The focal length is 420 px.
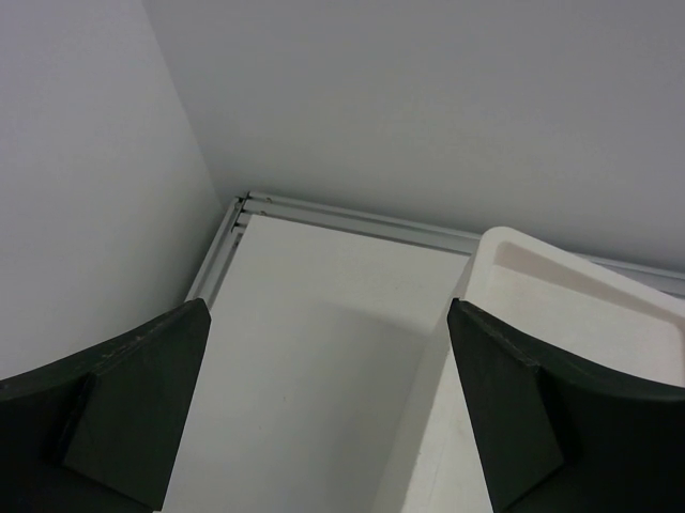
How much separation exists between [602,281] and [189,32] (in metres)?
0.531

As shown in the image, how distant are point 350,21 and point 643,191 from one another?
43.9cm

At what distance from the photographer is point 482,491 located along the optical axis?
0.915ft

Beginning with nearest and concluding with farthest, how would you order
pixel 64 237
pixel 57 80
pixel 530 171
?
pixel 57 80 → pixel 64 237 → pixel 530 171

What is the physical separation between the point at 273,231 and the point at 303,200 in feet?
0.297

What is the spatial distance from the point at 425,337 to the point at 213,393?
29.2 centimetres

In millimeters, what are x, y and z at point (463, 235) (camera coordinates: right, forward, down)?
(192, 686, -34)

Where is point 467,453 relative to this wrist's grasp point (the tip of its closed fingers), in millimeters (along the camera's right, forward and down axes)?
(89, 136, 117)

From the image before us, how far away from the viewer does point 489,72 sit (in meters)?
0.468

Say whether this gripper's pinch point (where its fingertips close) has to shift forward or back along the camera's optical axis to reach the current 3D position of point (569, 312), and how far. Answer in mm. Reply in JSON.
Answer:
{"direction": "forward", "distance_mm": 192}

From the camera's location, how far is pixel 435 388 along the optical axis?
28.1cm

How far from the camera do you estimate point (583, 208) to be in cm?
60.5

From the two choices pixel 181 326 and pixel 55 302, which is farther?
pixel 55 302

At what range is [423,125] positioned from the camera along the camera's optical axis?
1.812 ft

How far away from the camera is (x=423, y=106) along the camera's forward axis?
528 mm

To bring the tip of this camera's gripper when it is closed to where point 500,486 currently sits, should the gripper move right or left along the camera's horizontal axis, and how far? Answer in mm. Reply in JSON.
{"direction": "right", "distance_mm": 44}

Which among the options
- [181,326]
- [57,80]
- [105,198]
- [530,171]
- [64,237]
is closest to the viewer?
[181,326]

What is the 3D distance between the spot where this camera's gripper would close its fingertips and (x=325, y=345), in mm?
438

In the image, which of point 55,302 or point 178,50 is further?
point 178,50

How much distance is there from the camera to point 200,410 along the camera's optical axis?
527 millimetres

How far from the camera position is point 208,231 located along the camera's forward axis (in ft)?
2.597

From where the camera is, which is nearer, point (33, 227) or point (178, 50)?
point (33, 227)

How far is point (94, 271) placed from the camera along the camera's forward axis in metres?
0.514

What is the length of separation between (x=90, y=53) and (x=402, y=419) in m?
0.531

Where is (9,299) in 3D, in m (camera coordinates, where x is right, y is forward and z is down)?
(-0.329, 0.404, 0.042)

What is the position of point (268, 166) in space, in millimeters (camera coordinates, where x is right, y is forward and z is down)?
(-131, 698, -151)

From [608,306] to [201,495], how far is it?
46.7 cm
